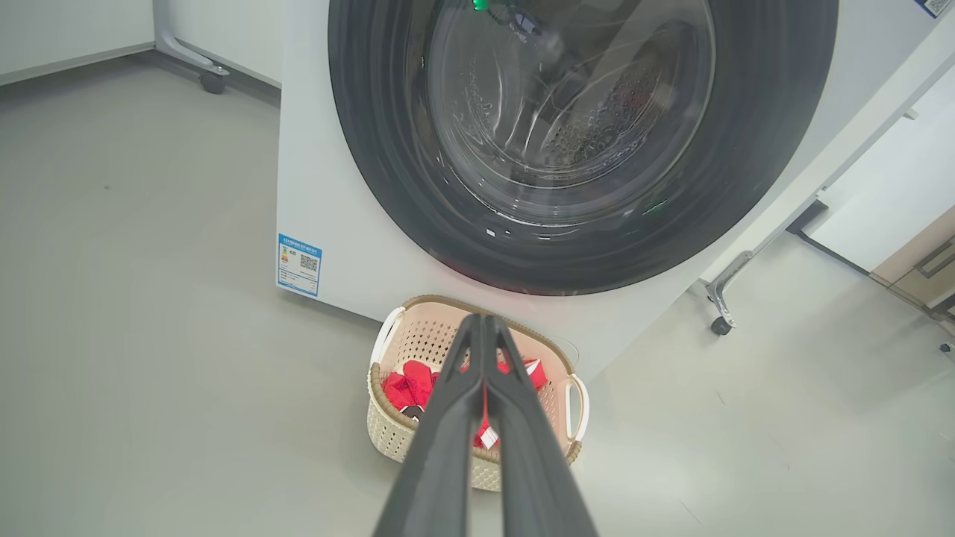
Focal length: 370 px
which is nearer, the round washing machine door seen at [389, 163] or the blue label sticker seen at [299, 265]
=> round washing machine door
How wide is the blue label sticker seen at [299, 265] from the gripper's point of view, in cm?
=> 7
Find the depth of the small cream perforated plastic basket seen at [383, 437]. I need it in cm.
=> 40
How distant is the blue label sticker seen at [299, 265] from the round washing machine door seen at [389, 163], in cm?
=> 25
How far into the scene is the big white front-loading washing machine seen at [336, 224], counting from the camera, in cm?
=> 50
